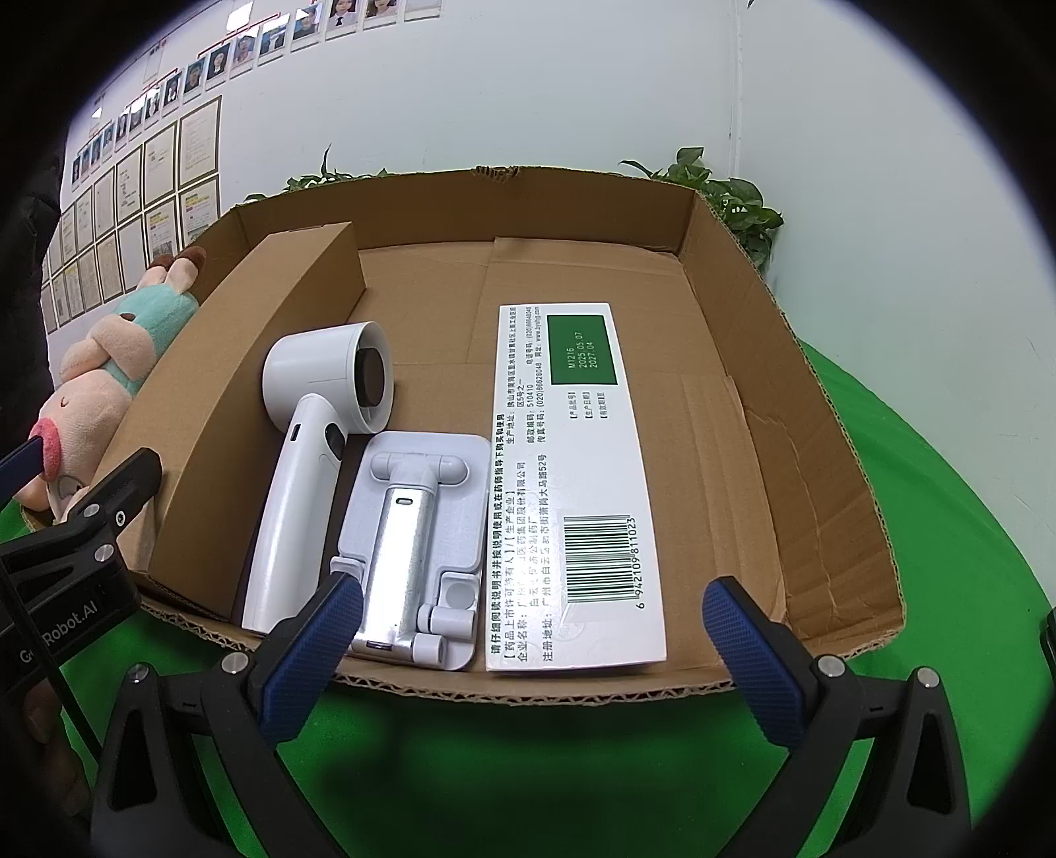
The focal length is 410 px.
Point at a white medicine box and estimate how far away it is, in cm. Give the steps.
Location: (573, 476)
Edge pixels: (492, 488), (647, 485)
Apparent span = sqrt((647 - 492)^2 + (488 - 485)^2) = 155 px
Physical span ≈ 6.1 cm
Distance from the camera = focal length * physical span / apparent span = 410 * 6.1 / 155 = 16.1 cm
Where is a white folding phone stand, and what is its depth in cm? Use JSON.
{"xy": [416, 528], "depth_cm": 16.3}
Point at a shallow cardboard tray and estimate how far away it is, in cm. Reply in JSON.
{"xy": [804, 374], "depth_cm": 16.2}
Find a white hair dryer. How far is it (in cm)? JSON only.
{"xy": [310, 423], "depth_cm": 16.8}
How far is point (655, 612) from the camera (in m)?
0.13
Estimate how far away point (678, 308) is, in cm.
28.5
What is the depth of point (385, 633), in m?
0.14
